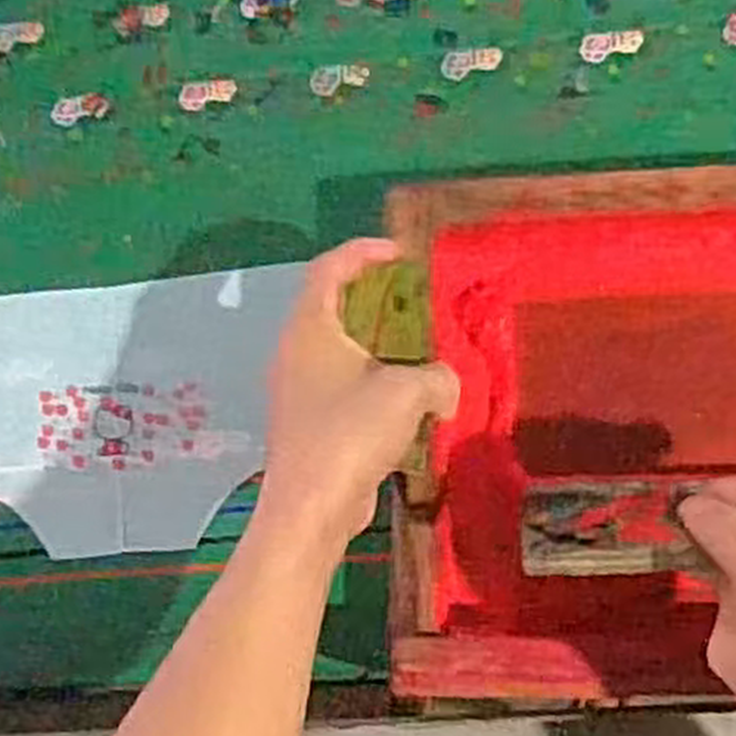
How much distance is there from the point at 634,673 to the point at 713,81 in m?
0.321

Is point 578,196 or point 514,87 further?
point 514,87

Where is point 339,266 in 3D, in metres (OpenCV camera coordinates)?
(-0.013, -0.047, 0.529)

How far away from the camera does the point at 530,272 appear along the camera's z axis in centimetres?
57.3

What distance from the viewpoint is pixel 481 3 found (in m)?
0.632

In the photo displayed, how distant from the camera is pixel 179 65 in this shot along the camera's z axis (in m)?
0.650

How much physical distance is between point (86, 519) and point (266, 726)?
0.730ft

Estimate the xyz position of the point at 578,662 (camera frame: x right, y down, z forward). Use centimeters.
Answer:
(10.2, 14.2, 50.4)

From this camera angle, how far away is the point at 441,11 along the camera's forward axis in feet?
2.081

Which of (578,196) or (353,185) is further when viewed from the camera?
(353,185)

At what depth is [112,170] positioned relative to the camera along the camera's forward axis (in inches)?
25.53

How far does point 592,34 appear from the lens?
617 mm

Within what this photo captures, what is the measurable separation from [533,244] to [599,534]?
171 mm

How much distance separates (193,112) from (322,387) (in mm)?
234

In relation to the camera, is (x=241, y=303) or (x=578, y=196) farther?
(x=241, y=303)

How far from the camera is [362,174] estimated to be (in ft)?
2.055

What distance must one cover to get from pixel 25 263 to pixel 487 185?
274mm

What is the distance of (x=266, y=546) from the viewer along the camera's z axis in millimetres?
446

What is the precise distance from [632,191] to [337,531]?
9.29 inches

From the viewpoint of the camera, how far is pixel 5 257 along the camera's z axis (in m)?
0.644

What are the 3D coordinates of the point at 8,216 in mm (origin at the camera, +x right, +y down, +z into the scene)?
(-209, -86, 648)
